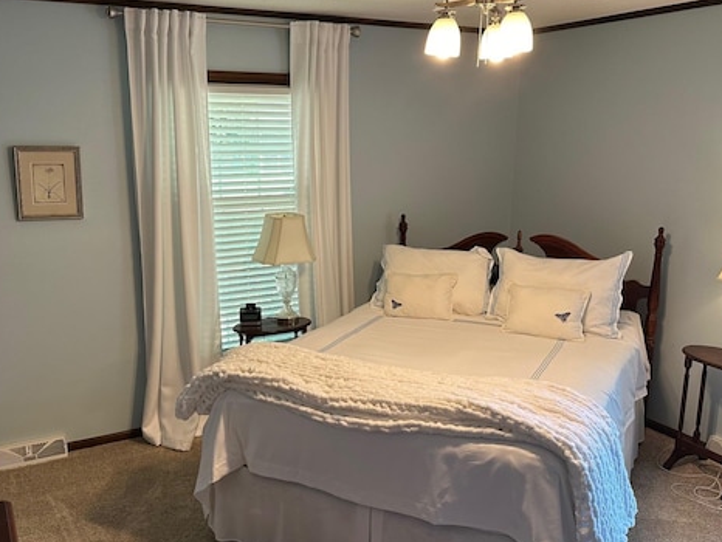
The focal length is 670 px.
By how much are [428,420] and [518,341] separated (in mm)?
1178

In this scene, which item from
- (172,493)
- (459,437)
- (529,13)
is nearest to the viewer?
(459,437)

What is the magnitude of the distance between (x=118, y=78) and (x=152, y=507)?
2.18 m

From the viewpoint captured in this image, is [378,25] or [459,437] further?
[378,25]

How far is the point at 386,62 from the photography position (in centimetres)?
419

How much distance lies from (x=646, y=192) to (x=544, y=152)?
816 millimetres

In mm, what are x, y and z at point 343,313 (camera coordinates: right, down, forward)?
(-114, 270, 4218)

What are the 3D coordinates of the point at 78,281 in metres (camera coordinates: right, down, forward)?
(-1.52, 0.05, 3.55)

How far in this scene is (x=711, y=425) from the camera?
3681 millimetres

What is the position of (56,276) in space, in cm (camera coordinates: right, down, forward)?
(-161, 3, 349)

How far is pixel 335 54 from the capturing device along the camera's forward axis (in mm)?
3933

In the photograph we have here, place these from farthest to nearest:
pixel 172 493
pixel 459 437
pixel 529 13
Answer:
1. pixel 529 13
2. pixel 172 493
3. pixel 459 437

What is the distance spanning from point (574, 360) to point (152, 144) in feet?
7.85

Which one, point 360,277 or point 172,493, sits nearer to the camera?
point 172,493

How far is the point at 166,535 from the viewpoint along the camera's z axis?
9.50 ft

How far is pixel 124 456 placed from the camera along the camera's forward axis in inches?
142

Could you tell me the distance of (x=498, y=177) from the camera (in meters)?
4.71

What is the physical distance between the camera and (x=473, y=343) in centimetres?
332

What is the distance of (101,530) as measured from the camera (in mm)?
2927

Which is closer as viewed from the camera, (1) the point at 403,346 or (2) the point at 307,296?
(1) the point at 403,346

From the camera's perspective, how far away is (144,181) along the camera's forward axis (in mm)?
3571

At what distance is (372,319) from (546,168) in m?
1.72

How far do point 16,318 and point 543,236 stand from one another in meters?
3.04
